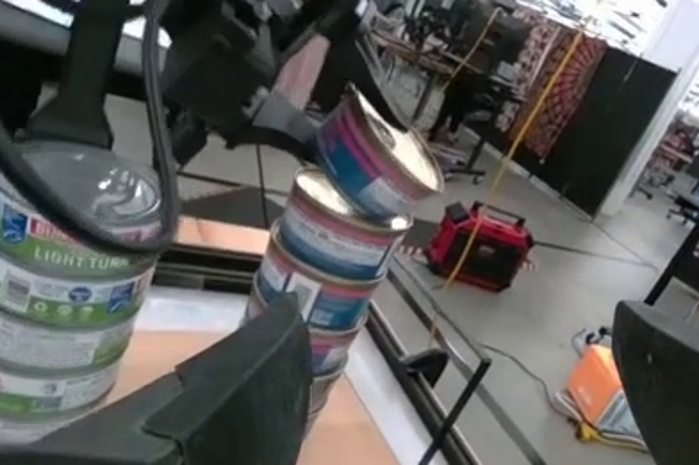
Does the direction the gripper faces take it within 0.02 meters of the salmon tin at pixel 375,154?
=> No.
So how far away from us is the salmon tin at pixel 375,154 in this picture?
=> Around 0.351 meters.
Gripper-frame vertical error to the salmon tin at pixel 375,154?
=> Down by 0.027 meters.
